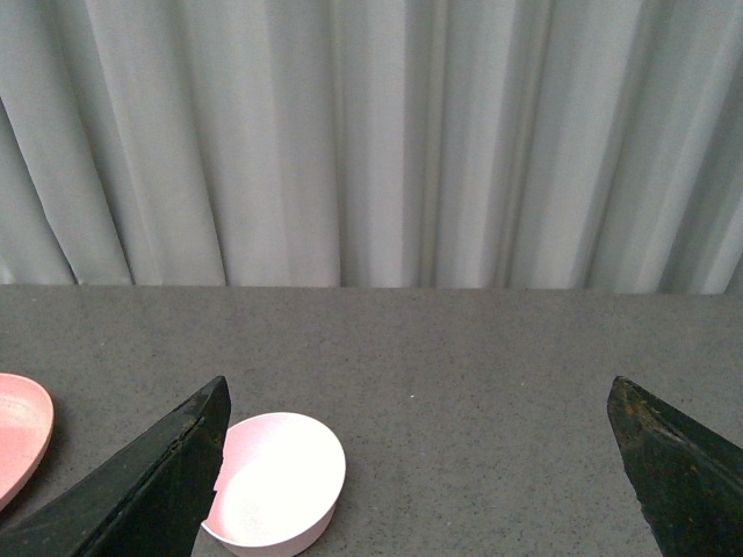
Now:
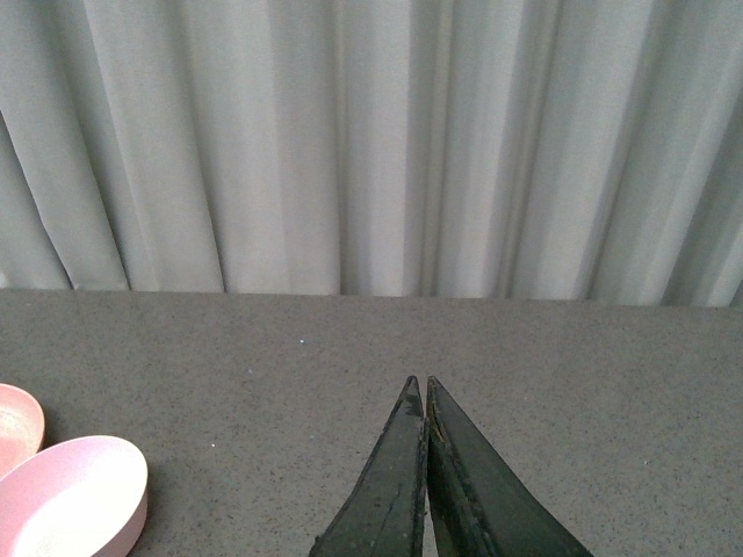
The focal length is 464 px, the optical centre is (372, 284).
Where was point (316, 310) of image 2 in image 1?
[316, 301]
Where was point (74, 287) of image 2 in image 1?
[79, 282]
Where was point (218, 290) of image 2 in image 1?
[220, 284]
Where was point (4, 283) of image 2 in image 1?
[9, 279]
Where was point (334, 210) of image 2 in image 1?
[333, 203]
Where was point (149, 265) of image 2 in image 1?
[151, 259]
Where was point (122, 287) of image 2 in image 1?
[125, 281]
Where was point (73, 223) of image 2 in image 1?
[77, 218]
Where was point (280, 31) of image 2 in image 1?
[277, 27]
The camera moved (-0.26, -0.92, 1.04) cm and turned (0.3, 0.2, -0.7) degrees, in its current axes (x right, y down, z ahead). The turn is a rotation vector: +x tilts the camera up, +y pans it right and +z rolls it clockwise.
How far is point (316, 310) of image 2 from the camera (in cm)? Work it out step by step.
In image 1: (316, 301)
Lens distortion: small
Corrected for the turn = (316, 301) rotated by (-0.3, -0.2, 0.7) degrees = (314, 303)
Disparity in y = 303 - 310 = -7 px, too small to triangulate
Depth ~ 65.4 cm
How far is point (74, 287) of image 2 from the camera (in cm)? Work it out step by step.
In image 1: (79, 282)
Lens distortion: small
Corrected for the turn = (79, 282) rotated by (-0.3, -0.2, 0.7) degrees = (77, 281)
Disparity in y = 281 - 287 = -6 px, too small to triangulate
Depth ~ 68.9 cm
